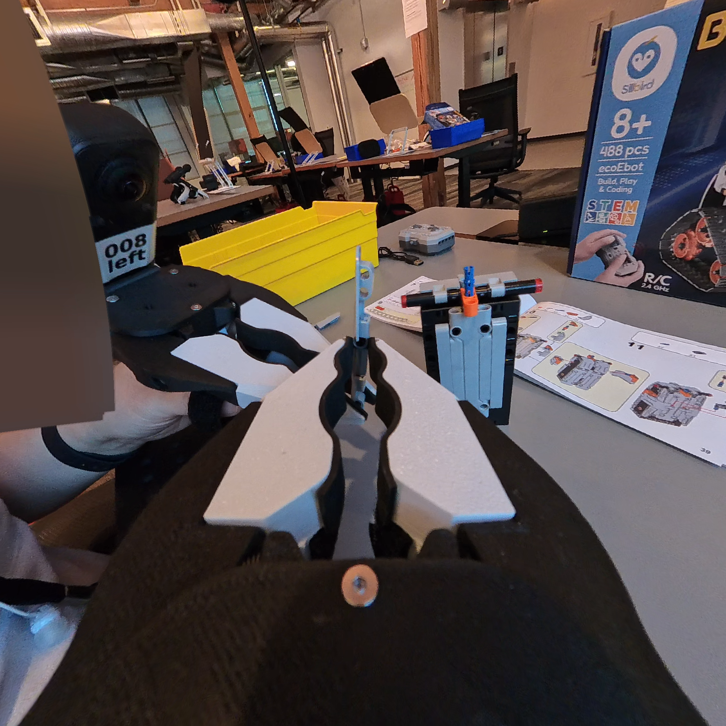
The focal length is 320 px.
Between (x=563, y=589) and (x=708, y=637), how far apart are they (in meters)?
0.157

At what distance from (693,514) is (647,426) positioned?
61mm

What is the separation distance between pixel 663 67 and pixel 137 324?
42.6cm

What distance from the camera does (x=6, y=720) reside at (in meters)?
0.135

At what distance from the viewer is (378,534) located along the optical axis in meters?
0.190

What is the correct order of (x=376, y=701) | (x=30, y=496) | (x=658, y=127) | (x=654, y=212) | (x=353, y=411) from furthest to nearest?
(x=654, y=212) → (x=658, y=127) → (x=30, y=496) → (x=353, y=411) → (x=376, y=701)

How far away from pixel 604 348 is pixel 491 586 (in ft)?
0.988

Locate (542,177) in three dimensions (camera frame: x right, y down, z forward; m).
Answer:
(2.211, -2.294, 3.929)

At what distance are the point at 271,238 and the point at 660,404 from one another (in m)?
0.627

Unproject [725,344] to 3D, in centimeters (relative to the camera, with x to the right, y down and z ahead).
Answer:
(29.6, -1.5, 25.7)

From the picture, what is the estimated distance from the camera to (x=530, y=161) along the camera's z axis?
4.920 meters

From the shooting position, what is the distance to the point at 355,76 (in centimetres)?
212.2

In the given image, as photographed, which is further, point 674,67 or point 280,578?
point 674,67

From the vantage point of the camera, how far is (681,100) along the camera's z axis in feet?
0.833

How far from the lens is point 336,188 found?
422.4 cm

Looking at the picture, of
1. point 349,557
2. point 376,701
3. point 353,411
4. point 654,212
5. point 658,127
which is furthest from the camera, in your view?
point 654,212

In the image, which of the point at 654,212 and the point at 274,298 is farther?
the point at 654,212

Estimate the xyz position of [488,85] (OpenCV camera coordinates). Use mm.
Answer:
(974, -2172, 2486)

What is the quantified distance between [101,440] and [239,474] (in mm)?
210

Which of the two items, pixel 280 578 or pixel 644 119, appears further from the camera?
pixel 644 119

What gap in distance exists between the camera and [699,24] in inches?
9.05

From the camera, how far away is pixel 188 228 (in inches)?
57.14

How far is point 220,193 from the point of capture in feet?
5.894
